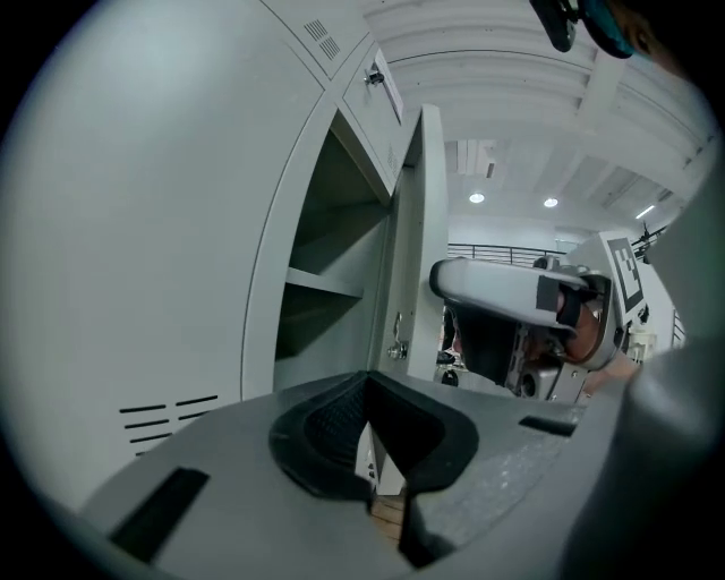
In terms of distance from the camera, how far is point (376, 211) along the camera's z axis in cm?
41.2

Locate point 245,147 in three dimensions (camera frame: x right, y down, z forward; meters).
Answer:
(-0.083, -0.098, 0.084)

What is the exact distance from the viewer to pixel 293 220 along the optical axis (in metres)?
0.136

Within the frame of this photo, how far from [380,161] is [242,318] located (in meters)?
0.345

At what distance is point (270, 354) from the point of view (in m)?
0.125

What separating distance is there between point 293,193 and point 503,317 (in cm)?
18.2

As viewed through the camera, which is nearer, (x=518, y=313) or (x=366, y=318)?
(x=518, y=313)

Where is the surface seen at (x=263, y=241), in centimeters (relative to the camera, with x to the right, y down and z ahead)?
(-7.4, -3.5, 11.4)

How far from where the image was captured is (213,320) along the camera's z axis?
8.6 cm

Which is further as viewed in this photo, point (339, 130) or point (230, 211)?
point (339, 130)

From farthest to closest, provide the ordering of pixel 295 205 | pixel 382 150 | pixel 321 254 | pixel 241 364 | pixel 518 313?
1. pixel 321 254
2. pixel 382 150
3. pixel 295 205
4. pixel 241 364
5. pixel 518 313

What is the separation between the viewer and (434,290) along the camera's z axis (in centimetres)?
10.4

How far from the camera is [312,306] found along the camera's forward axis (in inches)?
18.05

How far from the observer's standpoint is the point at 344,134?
0.199 meters

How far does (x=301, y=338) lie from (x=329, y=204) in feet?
1.272

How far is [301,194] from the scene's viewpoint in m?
0.139

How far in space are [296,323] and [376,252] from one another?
12.04 inches

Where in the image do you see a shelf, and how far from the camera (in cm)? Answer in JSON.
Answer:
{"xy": [322, 284], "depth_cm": 25.7}
